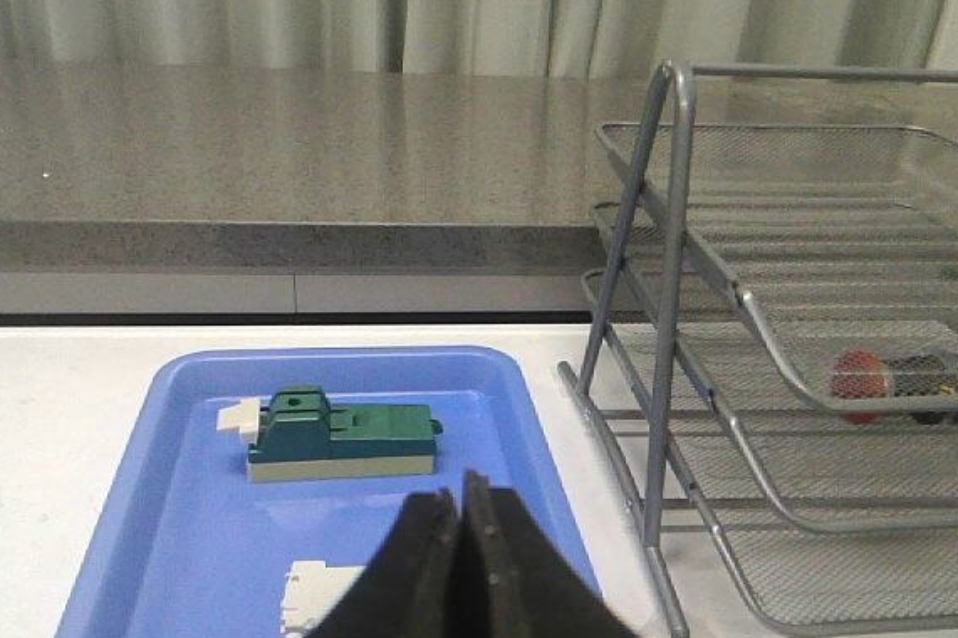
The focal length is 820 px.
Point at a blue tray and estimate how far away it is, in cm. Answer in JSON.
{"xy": [168, 627], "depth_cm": 42.4}
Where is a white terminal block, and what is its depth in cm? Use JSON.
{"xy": [317, 585], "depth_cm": 40.5}
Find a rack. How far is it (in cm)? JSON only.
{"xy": [806, 266], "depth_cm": 50.1}
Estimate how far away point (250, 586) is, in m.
0.45
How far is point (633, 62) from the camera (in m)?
1.25
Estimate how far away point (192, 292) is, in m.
0.71
